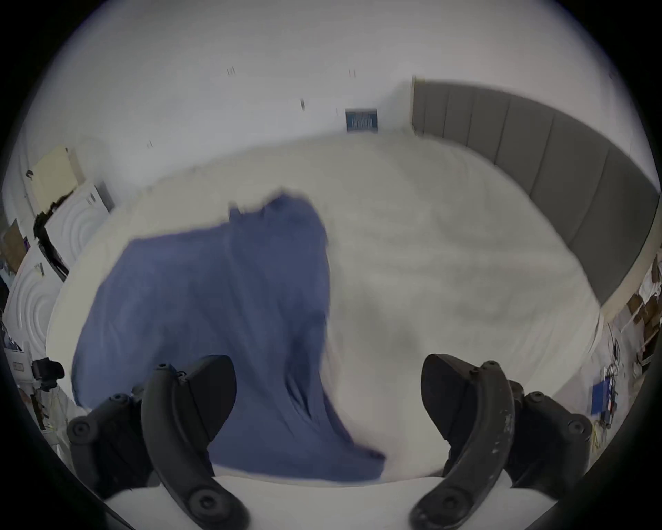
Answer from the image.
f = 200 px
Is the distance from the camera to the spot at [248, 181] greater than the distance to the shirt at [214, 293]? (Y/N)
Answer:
Y.
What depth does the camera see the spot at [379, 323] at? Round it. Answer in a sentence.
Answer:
Its depth is about 22 cm.
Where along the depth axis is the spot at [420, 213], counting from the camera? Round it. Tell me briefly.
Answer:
33 cm or so.
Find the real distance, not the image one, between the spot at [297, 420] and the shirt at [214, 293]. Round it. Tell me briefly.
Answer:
About 21 cm.
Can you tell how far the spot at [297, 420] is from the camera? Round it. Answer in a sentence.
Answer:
It's 15 cm away.
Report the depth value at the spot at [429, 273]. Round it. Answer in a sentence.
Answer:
The spot at [429, 273] sits about 25 cm away.
